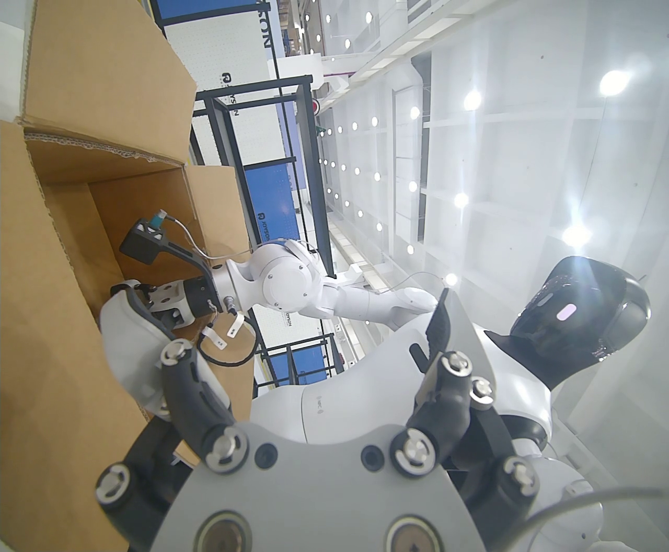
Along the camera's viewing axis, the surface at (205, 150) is 2.7 metres out.
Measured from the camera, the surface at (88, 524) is 0.1 metres away.
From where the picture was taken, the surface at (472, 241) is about 5.1 metres away.
